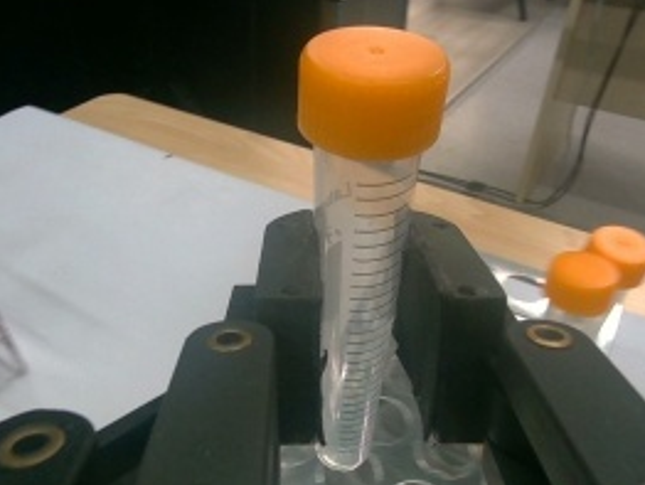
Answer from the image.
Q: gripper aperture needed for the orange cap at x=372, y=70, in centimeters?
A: 1.8 cm or so.
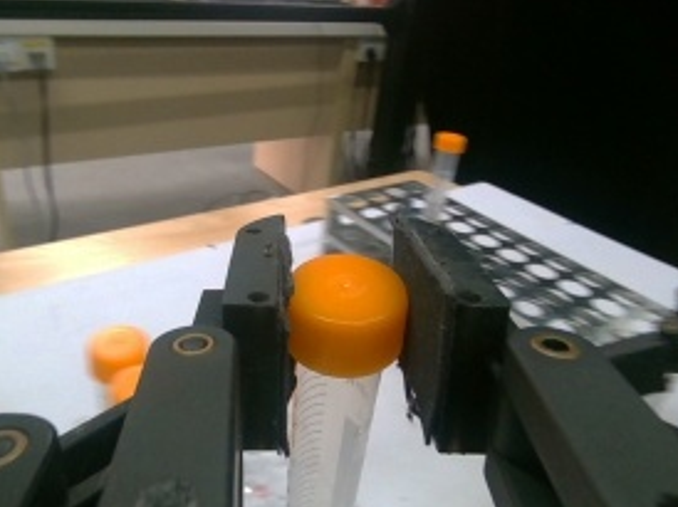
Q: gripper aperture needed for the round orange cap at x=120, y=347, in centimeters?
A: 2.1 cm or so.
